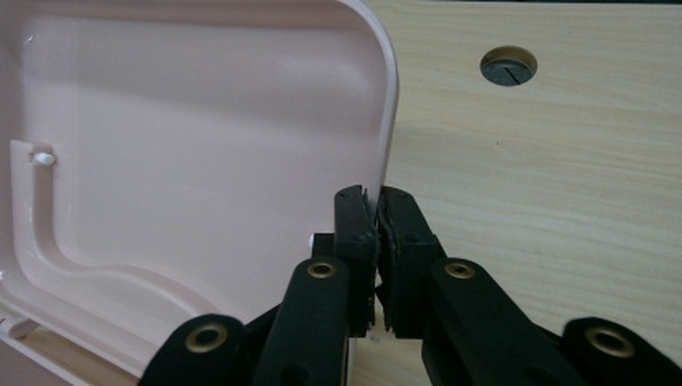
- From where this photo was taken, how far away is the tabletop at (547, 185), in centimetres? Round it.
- 27 centimetres
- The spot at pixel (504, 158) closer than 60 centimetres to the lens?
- yes
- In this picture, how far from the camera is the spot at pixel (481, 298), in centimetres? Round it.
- 6 centimetres
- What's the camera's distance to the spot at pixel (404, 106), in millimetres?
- 333 millimetres
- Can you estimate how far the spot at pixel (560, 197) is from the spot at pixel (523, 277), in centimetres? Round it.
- 7 centimetres
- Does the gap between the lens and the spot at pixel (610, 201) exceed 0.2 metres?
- yes
